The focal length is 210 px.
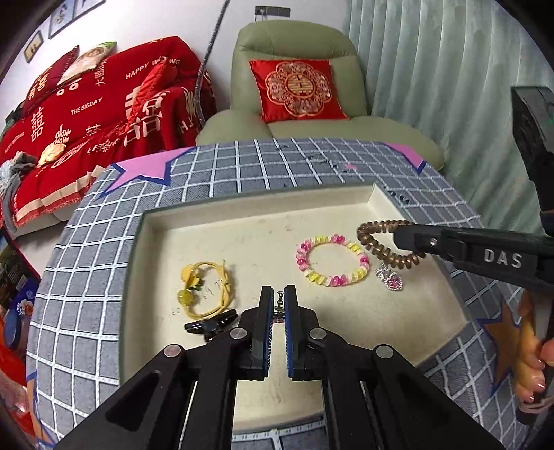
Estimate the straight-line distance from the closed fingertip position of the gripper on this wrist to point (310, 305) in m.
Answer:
0.056

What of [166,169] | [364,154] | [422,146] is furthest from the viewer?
[422,146]

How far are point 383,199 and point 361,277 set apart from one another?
0.116 meters

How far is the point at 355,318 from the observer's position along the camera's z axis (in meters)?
0.166

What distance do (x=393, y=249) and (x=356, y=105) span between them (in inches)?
43.03

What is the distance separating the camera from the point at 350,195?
0.260 metres

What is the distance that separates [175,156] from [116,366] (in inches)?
14.26

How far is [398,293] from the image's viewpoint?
0.601ft

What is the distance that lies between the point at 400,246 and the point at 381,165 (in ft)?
0.934

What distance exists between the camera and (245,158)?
1.138ft

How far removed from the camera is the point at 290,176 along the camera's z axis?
0.310m

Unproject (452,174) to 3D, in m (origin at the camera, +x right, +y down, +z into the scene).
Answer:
(0.732, -0.266, 0.660)

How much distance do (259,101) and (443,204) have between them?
0.879 m

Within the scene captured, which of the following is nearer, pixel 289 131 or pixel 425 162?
pixel 425 162

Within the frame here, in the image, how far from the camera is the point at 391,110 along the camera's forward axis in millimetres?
934

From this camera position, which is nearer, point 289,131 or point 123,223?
point 123,223

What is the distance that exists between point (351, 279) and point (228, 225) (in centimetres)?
14.1

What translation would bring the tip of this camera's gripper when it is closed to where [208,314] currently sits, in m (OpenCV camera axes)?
(-0.058, 0.028, 0.030)

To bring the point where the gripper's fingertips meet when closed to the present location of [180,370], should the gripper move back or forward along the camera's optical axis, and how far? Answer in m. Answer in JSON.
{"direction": "back", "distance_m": 0.071}

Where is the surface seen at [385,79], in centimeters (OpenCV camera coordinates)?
(60.9, -90.1, 86.5)

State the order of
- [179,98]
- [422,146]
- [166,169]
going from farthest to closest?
[422,146], [179,98], [166,169]

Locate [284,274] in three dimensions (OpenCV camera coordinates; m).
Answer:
(0.005, 0.035, 0.194)

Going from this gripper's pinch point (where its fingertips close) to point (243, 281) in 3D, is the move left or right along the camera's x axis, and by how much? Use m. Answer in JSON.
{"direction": "left", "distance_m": 0.032}

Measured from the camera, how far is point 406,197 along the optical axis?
299mm

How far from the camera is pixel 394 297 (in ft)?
0.593

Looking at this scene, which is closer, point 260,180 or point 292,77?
point 260,180

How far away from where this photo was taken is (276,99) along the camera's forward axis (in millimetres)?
788
